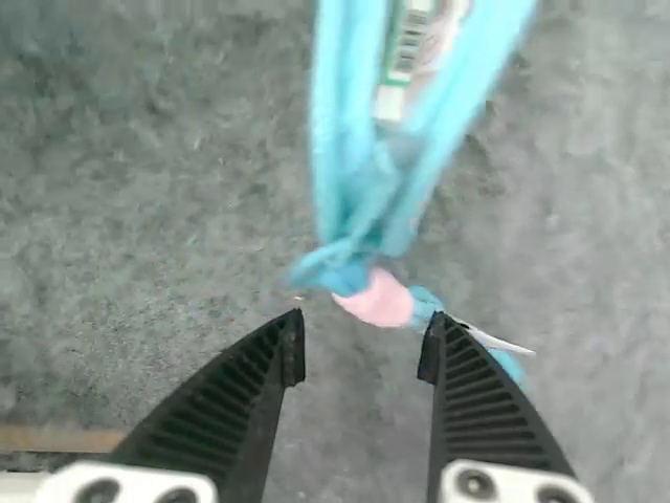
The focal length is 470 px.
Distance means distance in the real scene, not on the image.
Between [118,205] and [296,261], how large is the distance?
0.229 ft

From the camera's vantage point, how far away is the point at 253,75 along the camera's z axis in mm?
184

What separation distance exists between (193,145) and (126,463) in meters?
0.13

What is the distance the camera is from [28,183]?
0.17 metres

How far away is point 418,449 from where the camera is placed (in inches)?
8.40

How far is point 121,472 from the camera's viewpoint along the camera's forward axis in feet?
0.24

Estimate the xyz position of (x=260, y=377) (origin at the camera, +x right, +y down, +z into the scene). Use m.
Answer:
(-0.019, 0.028, 0.106)

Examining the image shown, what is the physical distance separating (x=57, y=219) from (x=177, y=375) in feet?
0.24

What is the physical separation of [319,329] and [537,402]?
0.11 meters

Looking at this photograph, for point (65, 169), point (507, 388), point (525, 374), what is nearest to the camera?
point (507, 388)

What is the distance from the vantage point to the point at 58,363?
0.18 metres

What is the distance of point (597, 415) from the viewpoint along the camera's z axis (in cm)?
23.7

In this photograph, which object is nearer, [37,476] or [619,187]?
[37,476]

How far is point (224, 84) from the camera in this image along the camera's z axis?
18.1 cm

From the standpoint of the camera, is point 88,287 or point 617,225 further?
point 617,225

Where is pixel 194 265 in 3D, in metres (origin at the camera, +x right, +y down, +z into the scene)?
(-0.059, 0.005, 0.185)

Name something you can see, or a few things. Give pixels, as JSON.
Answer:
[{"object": "barcode label", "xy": [410, 43]}]

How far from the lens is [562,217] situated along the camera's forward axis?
22.3cm
